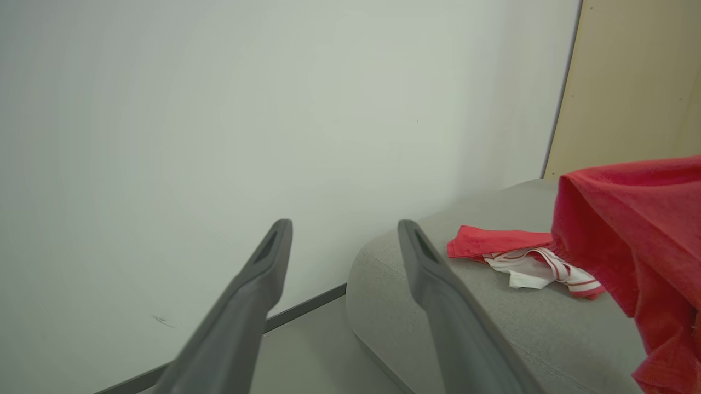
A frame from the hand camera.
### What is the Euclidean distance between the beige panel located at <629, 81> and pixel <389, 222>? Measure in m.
1.267 m

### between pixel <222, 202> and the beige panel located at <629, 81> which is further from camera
The beige panel located at <629, 81>

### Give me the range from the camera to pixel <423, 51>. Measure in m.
0.905 m

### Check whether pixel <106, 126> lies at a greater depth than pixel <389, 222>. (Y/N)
N

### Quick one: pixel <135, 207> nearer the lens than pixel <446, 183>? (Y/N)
Y

